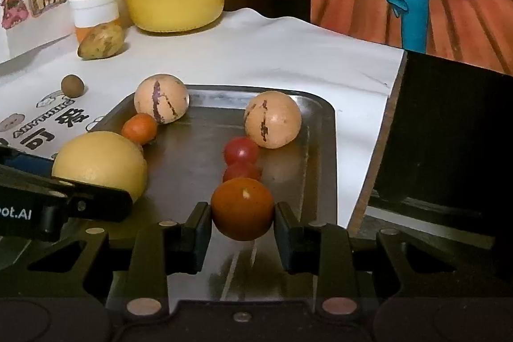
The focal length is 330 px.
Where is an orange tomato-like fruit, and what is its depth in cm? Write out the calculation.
Pixel: (242, 204)
Endpoints: (242, 177), (242, 241)
Size in the image = 241 − 177 = 64 px
Physical size ≈ 2.7 cm
Depth = focal length × physical size ÷ size in the image = 330 × 2.7 ÷ 64 = 13.9 cm
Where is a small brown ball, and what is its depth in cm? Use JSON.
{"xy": [73, 87], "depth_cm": 35.1}
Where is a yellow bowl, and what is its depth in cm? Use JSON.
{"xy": [188, 5], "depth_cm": 49.4}
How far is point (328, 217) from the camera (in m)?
0.180
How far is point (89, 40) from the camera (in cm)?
44.0
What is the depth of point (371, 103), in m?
0.312
